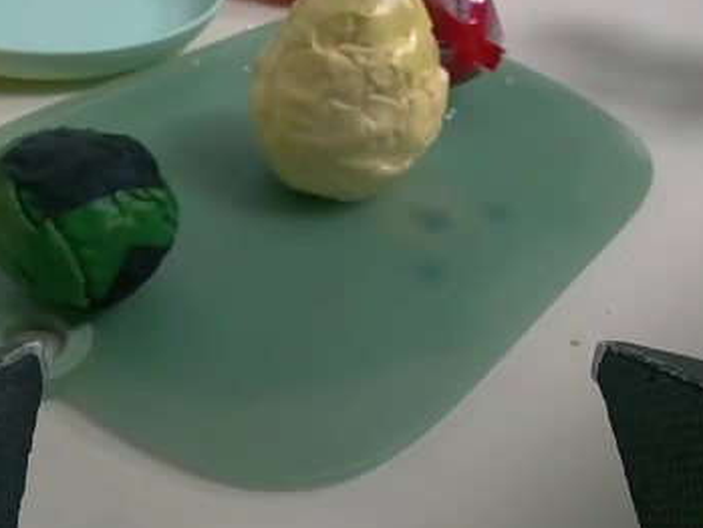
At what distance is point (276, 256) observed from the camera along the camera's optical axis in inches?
11.21

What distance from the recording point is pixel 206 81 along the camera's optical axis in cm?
36.6

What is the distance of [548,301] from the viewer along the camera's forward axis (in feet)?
0.99

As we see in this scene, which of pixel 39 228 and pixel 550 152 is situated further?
pixel 550 152

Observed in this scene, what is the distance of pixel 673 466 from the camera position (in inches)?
3.44

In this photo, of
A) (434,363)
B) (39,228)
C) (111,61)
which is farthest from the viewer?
(111,61)

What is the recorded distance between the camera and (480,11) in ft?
1.22

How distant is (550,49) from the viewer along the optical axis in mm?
478

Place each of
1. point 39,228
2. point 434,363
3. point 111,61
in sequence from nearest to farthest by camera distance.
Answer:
point 39,228 → point 434,363 → point 111,61

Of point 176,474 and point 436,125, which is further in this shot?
point 436,125

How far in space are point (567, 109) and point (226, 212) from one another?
0.669ft

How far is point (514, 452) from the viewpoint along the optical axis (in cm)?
24.2

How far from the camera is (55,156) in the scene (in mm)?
216

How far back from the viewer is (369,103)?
273mm

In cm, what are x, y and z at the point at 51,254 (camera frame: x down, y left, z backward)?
(-0.3, 8.2, -20.9)

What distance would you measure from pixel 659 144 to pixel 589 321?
0.16 metres

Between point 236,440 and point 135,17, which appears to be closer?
point 236,440

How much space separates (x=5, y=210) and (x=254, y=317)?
86 millimetres

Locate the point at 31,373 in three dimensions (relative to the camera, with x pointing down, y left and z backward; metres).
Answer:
(0.013, 0.038, -0.090)

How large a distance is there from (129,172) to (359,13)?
0.320ft

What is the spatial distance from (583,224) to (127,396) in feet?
0.68

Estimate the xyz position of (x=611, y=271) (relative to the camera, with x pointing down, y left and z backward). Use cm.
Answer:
(0.3, -10.0, -32.6)

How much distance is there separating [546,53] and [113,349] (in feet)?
1.09
